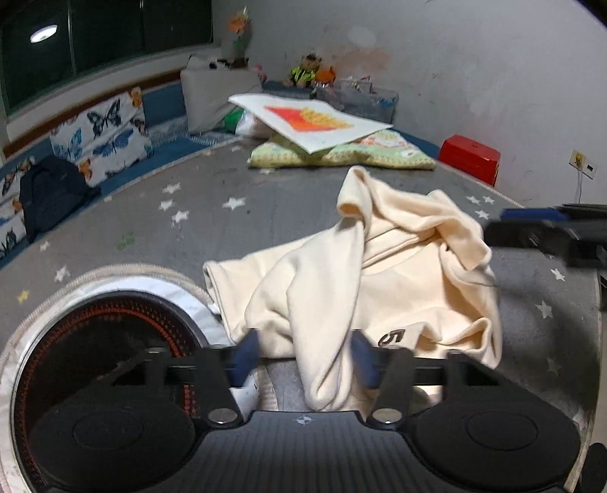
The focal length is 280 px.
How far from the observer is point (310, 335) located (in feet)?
0.53

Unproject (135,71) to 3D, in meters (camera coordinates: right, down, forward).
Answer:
(-1.351, -1.542, 1.532)

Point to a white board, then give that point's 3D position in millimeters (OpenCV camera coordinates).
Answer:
[315,125], at (17, -252, 465)

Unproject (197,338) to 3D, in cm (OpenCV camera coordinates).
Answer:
(-8.6, 5.8, 20.8)

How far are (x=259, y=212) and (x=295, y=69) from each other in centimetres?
185.1

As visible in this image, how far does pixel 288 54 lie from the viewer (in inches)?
65.55

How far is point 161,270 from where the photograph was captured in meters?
0.26

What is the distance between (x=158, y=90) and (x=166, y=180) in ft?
4.92

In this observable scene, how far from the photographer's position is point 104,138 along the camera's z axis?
3.719 ft

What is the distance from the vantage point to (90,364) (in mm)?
180

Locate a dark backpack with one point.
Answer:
(49, 193)

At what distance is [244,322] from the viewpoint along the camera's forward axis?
190 mm

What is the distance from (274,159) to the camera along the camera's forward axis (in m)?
0.40

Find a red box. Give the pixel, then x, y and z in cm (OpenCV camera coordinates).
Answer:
(469, 159), at (72.7, -47.1, 104.2)

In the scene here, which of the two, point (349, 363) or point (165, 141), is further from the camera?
point (165, 141)

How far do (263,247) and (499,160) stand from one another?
4.529 feet

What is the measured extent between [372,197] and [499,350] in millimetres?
178

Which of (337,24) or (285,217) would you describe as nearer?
(285,217)

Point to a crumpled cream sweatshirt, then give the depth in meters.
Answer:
[379,281], 0.203 meters

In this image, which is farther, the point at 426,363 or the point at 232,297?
the point at 232,297

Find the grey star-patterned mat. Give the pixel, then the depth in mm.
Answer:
[213, 228], 305 mm

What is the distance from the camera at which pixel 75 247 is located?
0.29 m
